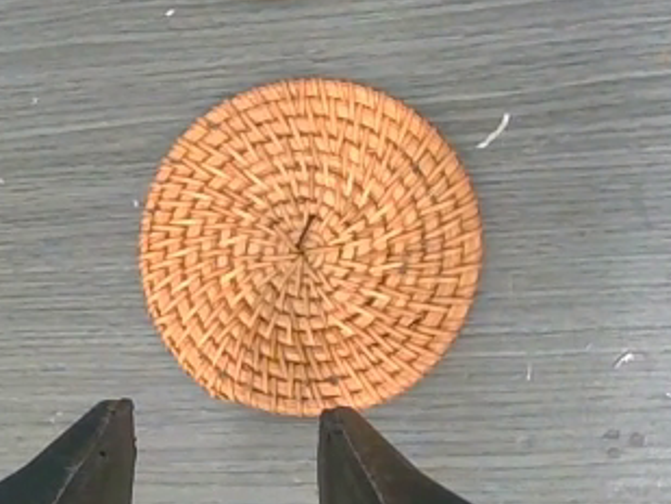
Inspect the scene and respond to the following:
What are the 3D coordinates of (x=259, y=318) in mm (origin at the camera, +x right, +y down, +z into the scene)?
(-22, 19, 248)

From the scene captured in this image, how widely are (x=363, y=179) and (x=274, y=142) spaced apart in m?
0.028

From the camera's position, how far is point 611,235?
246mm

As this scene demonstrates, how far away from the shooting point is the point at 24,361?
0.260m

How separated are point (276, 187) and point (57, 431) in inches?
4.06

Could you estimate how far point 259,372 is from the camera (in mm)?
247

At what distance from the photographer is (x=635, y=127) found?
0.246 metres

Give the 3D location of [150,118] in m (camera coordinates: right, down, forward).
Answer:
(-0.056, -0.040, 0.258)

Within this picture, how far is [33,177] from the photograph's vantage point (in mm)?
261

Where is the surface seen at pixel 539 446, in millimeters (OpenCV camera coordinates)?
(57, 55, 246)

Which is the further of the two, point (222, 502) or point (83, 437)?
point (222, 502)

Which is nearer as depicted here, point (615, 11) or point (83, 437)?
point (83, 437)

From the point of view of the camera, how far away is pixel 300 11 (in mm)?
255

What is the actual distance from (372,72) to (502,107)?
38 mm

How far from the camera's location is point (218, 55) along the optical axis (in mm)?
257

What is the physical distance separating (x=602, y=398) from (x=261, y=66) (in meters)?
0.136

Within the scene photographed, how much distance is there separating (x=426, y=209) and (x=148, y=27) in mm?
100

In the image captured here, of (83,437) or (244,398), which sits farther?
(244,398)

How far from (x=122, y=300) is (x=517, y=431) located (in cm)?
12.3

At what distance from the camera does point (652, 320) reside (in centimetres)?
24.4

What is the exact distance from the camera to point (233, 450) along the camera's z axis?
253mm
